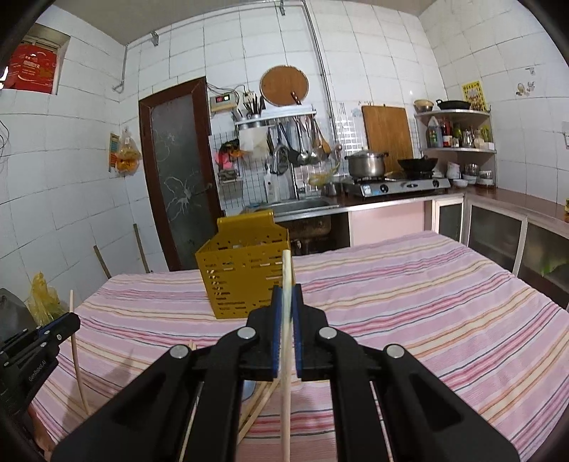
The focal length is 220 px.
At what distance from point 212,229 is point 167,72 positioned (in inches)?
58.01

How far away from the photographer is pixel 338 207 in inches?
43.85

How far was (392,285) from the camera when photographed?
36.3 cm

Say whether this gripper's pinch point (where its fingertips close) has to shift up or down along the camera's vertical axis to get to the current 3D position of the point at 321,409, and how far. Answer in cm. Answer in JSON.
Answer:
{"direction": "down", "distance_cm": 14.7}

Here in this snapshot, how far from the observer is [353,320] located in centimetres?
30.2

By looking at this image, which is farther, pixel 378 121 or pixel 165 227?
pixel 165 227

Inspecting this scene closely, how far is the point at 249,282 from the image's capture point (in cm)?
33.9

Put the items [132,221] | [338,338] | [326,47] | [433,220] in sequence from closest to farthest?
1. [338,338]
2. [433,220]
3. [326,47]
4. [132,221]

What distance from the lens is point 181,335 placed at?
313 mm

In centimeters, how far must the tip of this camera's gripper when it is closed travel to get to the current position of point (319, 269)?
35.6

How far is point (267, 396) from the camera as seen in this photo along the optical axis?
7.73 inches

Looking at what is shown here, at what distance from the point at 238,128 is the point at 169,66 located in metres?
0.952

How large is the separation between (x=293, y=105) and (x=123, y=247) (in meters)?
1.759

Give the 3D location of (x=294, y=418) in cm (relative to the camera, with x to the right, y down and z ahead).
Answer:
(0.9, 18.9, 16.4)

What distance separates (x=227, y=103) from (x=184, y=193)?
789mm

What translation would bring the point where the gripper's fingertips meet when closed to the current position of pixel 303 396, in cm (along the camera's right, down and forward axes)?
(1.9, 14.3, 6.3)

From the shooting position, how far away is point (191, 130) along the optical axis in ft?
4.858

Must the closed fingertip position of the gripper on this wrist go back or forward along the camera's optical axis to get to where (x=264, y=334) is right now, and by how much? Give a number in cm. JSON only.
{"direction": "back", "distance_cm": 5.2}

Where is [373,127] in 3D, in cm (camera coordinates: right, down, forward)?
(70.0, -84.5, 150.3)

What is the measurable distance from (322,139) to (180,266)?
1.577 metres

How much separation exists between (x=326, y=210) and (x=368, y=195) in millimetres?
281

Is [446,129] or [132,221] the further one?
[132,221]

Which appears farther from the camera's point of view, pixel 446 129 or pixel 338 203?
pixel 446 129

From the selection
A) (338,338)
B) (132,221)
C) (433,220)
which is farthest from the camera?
(132,221)

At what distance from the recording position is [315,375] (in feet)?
0.203

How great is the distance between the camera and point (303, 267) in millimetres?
495

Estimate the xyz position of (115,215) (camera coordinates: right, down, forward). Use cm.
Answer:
(-137.1, -14.1, 137.0)
